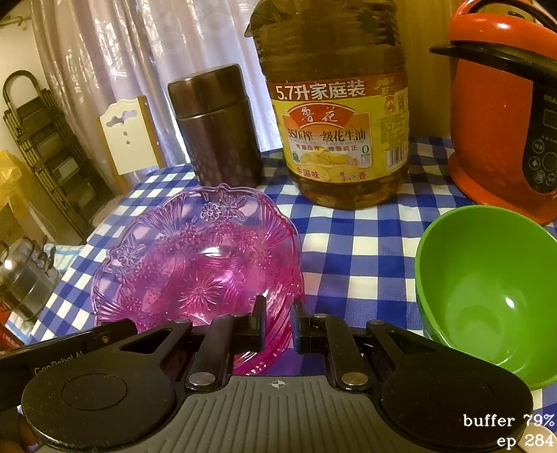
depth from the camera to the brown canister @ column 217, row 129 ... 330 mm
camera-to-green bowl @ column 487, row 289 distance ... 170 mm
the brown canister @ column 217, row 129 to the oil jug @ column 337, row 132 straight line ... 174 mm
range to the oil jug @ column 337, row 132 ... 241 mm
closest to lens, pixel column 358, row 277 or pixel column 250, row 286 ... pixel column 250, row 286
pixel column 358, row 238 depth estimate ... 276 mm
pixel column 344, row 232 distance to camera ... 287 mm
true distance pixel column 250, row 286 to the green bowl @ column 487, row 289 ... 208 mm
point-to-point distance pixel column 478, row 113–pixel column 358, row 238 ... 211 mm
